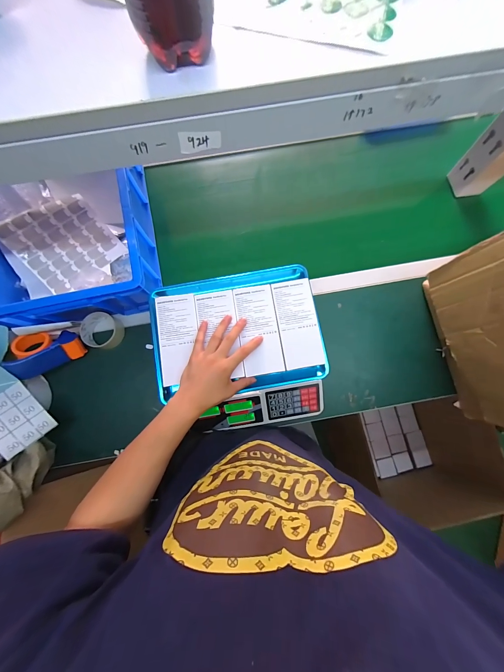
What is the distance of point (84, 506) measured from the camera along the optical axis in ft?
1.117

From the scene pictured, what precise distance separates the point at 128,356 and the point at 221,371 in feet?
1.150

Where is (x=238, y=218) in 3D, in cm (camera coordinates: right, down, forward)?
(-4.0, -34.3, 77.1)

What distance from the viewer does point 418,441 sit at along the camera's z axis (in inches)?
46.59

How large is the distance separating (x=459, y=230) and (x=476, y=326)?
1.243 feet

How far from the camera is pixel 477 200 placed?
0.712 meters

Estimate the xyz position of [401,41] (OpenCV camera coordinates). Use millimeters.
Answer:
(122, -239, 214)

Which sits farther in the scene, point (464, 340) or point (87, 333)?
point (87, 333)

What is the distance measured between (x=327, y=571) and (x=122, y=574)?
16.8 cm

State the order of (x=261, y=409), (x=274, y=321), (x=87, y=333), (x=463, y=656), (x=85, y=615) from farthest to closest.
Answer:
(x=87, y=333) > (x=261, y=409) > (x=274, y=321) > (x=85, y=615) > (x=463, y=656)

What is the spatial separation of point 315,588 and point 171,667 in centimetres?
10.4

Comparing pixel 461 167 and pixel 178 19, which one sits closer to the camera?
pixel 178 19

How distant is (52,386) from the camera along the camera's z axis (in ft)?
2.114

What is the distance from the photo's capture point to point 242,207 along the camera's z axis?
75.8 cm

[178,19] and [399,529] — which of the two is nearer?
[178,19]

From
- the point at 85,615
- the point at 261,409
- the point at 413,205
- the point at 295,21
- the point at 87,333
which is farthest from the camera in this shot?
the point at 413,205

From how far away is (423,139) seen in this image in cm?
77.5

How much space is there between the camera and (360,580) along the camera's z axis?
7.84 inches

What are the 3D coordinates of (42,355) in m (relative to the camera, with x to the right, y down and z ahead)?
(-0.448, 0.041, 0.565)

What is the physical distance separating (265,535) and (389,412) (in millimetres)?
1143

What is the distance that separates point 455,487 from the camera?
1.165m

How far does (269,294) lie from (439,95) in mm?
318

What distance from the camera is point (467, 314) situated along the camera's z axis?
0.491 meters
